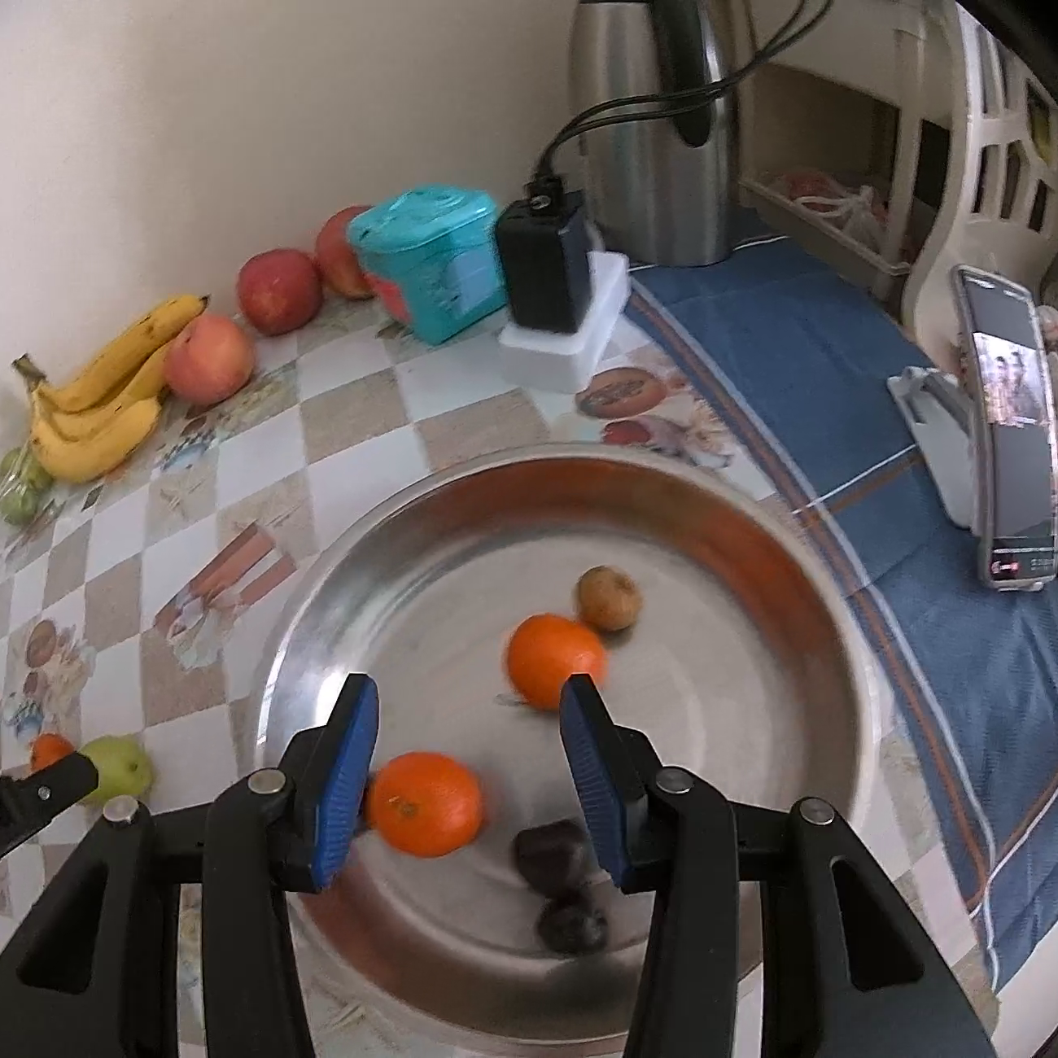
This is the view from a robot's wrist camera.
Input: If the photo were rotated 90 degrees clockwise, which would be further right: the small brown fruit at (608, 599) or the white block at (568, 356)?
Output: the white block
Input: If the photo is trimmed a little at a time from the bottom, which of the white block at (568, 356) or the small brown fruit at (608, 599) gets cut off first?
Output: the small brown fruit
